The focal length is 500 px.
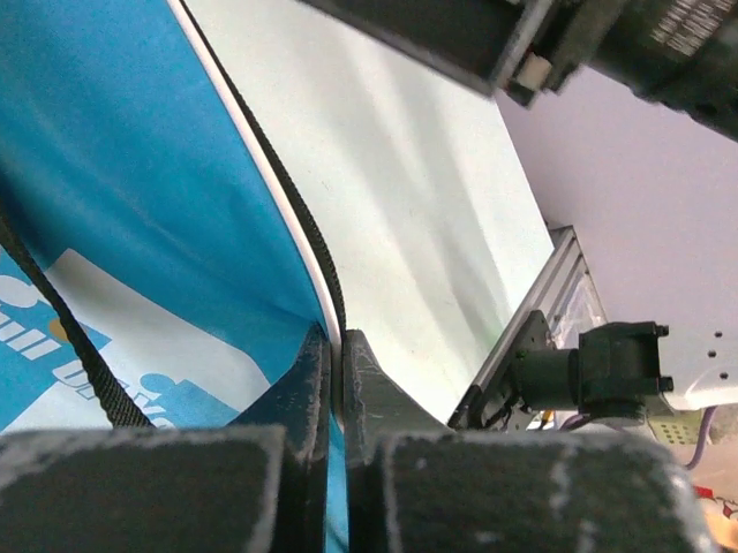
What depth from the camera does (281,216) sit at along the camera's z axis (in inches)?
4.76

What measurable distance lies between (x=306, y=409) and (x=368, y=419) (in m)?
0.012

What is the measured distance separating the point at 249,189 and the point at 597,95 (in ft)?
2.123

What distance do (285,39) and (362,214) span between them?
147 millimetres

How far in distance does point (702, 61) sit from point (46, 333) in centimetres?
27.0

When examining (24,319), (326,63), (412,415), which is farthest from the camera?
(326,63)

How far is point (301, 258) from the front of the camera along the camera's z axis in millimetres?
124

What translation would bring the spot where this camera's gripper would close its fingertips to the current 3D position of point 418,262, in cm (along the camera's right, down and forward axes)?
(5.2, -3.1, 30.3)

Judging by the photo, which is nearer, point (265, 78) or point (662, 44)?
point (662, 44)

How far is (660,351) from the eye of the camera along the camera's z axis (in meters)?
0.421

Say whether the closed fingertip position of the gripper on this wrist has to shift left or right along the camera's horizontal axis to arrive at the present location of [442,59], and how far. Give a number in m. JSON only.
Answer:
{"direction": "right", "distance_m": 0.029}

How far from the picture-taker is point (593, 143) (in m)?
0.678

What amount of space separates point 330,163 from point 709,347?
1.100 feet

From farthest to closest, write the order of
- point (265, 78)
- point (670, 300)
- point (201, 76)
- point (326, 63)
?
point (670, 300), point (326, 63), point (265, 78), point (201, 76)

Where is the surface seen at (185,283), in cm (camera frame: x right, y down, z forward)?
(-6.6, 0.3, 17.4)

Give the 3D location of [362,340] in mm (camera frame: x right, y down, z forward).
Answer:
(-2, 17, 129)

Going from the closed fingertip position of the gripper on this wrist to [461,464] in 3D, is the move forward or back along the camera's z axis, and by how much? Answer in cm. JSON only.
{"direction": "back", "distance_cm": 11.6}

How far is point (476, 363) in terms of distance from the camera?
1.619 feet

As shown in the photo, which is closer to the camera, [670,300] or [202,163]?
[202,163]

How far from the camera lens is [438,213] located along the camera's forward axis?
0.491 meters

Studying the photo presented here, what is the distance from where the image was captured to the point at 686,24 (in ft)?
0.510

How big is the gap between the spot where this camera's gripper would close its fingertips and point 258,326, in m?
0.030

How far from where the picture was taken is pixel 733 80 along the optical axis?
0.163m

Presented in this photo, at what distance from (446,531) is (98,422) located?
0.779 ft

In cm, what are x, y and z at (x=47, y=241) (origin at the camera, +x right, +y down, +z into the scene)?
(-13.1, -1.4, 19.5)

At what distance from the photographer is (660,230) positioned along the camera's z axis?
690 mm

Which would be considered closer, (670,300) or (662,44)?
(662,44)
